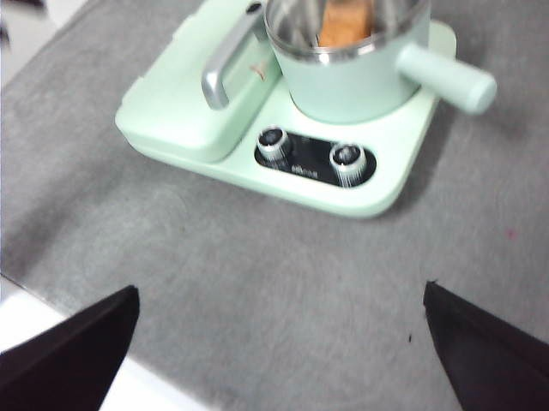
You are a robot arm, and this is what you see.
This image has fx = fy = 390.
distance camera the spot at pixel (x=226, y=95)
42.3 cm.
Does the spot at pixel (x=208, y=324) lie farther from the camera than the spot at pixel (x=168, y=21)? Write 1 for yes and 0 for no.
0
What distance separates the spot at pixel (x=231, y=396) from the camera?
35.4 cm.
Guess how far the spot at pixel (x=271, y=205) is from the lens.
45.2 cm.
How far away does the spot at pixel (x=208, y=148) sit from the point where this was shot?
42.0 cm.
